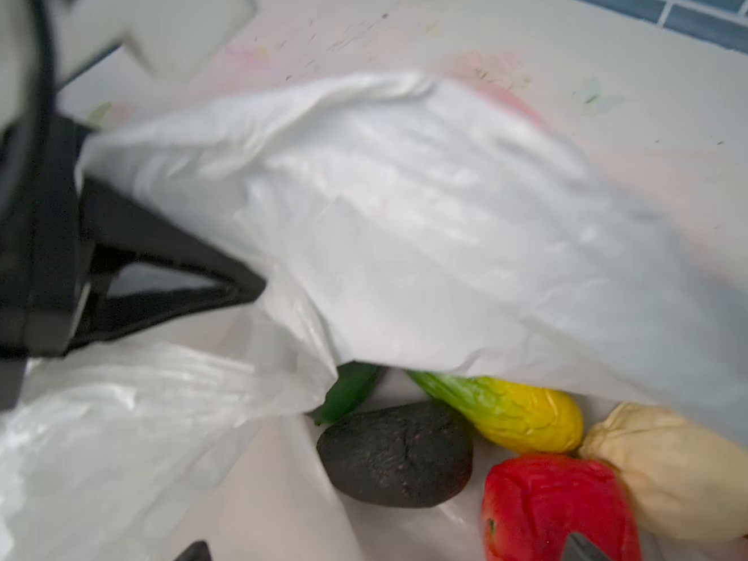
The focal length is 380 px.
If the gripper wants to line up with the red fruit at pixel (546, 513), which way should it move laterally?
right
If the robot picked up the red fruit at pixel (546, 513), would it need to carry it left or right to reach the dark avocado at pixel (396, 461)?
left
